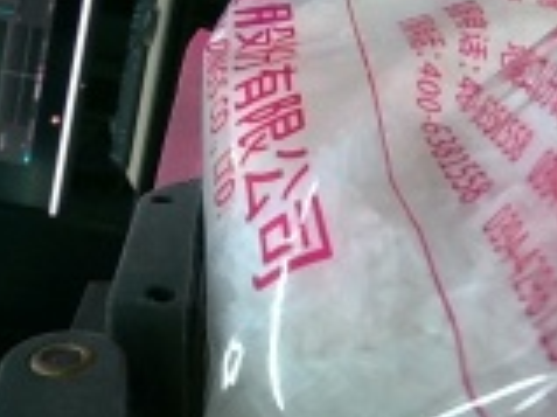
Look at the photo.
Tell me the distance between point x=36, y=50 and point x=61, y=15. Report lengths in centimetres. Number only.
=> 10
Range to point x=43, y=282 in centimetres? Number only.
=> 189
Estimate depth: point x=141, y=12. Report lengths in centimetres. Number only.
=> 168
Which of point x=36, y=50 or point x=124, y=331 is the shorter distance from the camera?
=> point x=124, y=331
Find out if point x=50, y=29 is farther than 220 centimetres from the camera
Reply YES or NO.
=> NO
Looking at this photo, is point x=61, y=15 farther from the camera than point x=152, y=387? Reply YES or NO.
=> YES
